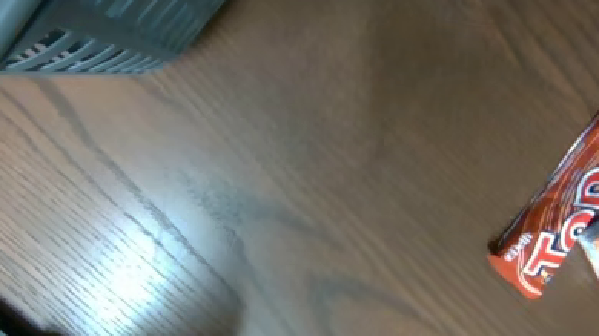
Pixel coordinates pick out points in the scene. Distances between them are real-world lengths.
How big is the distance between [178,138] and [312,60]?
0.111 meters

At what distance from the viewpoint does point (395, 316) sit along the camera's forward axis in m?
0.371

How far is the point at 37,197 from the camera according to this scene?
0.361m

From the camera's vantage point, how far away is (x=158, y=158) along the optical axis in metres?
0.361

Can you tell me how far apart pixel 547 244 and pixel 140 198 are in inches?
11.37

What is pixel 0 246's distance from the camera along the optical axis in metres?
0.363

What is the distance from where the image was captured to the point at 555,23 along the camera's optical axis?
36.1 centimetres

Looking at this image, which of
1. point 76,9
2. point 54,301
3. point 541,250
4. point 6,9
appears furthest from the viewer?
point 54,301

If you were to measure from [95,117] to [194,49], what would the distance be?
86mm

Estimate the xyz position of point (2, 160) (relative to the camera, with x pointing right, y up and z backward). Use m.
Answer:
(-0.218, 0.006, -0.359)

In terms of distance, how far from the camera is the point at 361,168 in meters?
0.364

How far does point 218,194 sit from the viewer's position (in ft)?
1.192

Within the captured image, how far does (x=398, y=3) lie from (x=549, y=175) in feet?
0.543

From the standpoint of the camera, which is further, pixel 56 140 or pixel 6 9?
pixel 56 140

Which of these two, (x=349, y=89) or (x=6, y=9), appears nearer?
(x=6, y=9)

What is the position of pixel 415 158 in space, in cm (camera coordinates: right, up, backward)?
(8.4, 0.6, -36.4)

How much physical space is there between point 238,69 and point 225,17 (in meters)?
0.037

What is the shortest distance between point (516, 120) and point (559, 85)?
3.9 cm

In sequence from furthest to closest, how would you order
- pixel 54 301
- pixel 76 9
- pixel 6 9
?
pixel 54 301 → pixel 76 9 → pixel 6 9

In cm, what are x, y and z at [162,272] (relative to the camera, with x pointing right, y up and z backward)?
(-10.3, -7.8, -36.6)

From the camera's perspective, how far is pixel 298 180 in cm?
36.4

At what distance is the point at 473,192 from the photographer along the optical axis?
1.202 ft
